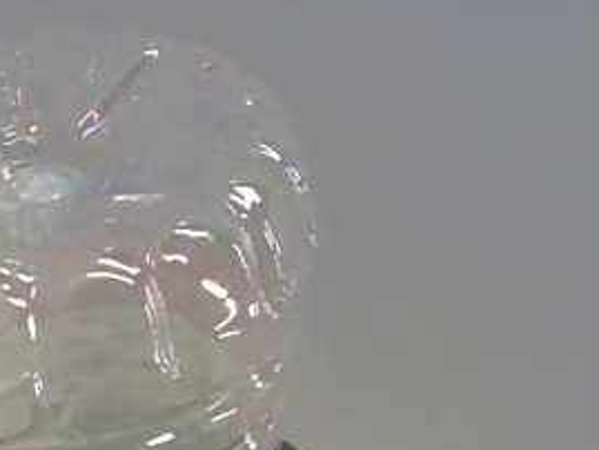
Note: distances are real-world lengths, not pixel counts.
**Question:** distance from the spot at pixel x=388, y=411 to the spot at pixel x=406, y=444?
**Answer:** 1.1 inches

**Question:** i need the depth for the spot at pixel x=548, y=437
**Answer:** 22.1 inches

**Question:** Now find how far the spot at pixel x=508, y=116 is from the spot at pixel x=339, y=108.
**Answer:** 3.0 inches

**Question:** What's the camera's distance to the spot at pixel x=406, y=444?
**Answer:** 22.4 inches

**Question:** Tell me the distance from the camera to the spot at pixel x=339, y=108.
**Answer:** 18.4 inches

**Question:** Along the viewing direction, how far away is the spot at pixel x=515, y=362?
**Answer:** 21.1 inches

